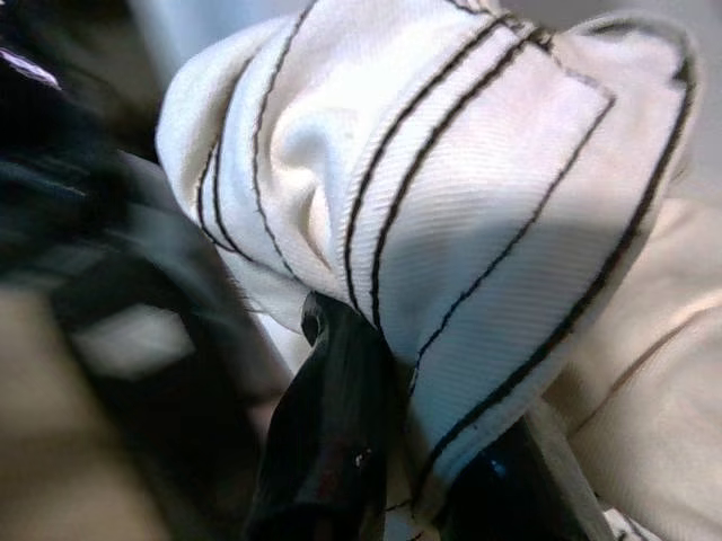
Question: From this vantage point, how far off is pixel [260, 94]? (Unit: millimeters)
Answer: about 70 mm

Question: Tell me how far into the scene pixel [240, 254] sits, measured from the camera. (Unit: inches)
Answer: about 3.6 in

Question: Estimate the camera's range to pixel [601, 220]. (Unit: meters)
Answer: about 0.052 m

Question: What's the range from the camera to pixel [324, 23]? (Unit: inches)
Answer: about 2.6 in

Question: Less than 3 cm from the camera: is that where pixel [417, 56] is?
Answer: no

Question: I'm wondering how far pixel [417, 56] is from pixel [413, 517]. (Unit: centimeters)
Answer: about 6.5 cm

